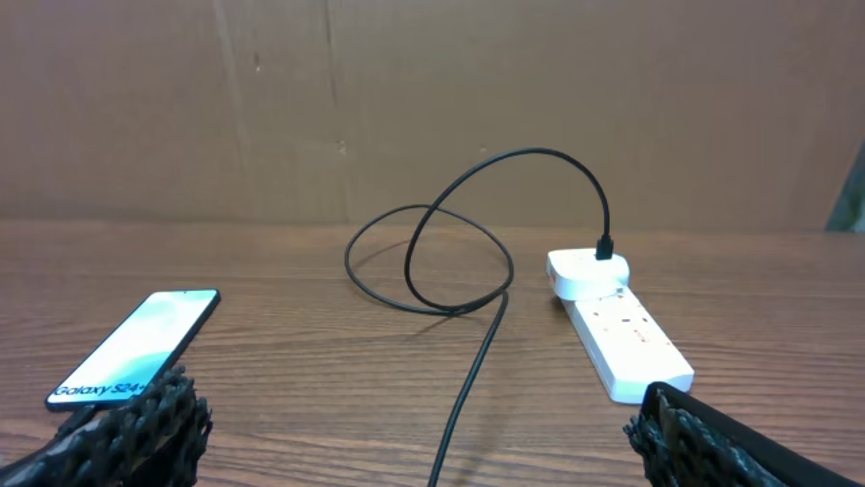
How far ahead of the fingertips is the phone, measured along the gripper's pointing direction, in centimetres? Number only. 24.0
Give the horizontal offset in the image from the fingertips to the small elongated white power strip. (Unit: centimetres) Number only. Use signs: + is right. 15.9
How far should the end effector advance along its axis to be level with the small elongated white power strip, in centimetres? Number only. 20.0
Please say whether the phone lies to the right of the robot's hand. no
